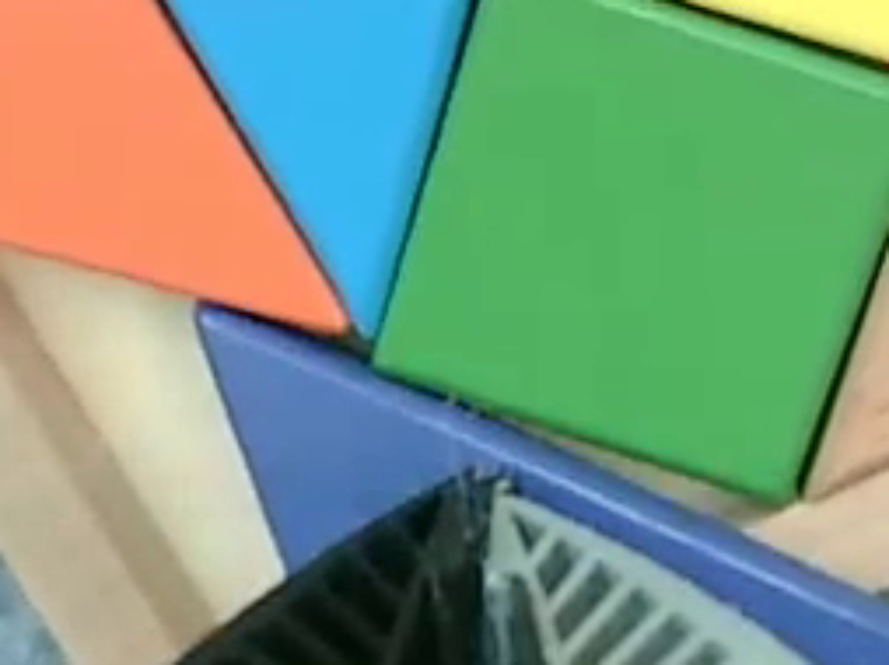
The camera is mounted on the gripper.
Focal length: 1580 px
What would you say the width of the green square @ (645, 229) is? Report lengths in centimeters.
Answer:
approx. 3.5 cm
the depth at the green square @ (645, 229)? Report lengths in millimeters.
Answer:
approx. 123 mm
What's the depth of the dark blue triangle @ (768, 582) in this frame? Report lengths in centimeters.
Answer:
approx. 12.7 cm
